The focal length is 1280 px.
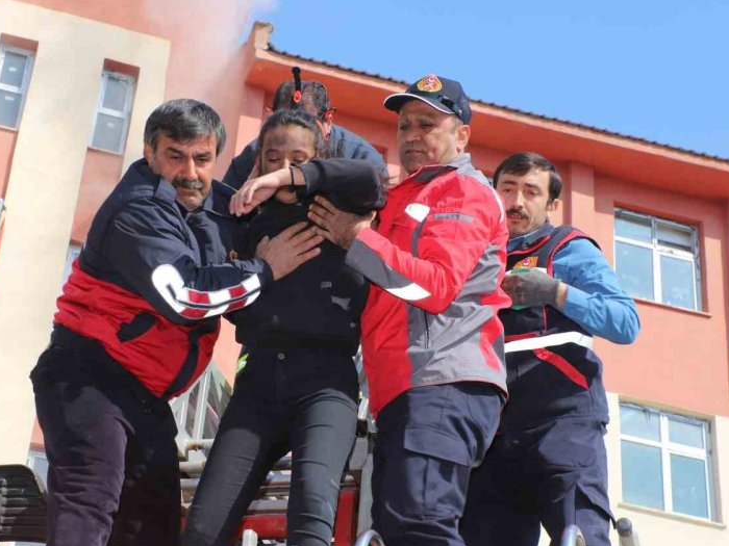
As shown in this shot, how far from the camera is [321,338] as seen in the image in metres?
4.29

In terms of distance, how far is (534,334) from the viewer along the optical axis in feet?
16.5

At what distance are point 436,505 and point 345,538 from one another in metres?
0.43

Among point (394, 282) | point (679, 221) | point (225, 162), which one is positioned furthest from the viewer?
point (679, 221)

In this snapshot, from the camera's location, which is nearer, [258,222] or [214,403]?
[258,222]

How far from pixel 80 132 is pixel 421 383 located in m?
15.4

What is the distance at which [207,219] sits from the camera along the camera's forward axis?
4695mm

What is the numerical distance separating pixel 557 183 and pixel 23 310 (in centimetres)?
1278

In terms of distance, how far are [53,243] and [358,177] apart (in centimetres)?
1382

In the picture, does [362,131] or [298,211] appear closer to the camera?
[298,211]

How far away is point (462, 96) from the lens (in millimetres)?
4812

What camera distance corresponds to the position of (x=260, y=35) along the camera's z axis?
1861 cm

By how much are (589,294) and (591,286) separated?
0.37 feet

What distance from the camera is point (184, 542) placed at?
3.97 m

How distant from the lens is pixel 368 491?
4.15 metres

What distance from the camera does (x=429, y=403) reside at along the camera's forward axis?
397 centimetres

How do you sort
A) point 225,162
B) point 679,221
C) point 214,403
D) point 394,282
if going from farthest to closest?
point 679,221 → point 225,162 → point 214,403 → point 394,282

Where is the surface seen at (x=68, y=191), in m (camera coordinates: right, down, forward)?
(-4.21, -1.16, 18.01)

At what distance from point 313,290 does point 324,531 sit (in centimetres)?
92

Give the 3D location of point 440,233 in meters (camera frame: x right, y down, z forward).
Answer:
(0.25, -0.13, 4.28)

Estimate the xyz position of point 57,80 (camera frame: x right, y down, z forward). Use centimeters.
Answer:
(-456, -287, 1883)

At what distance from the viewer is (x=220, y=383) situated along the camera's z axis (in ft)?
26.5
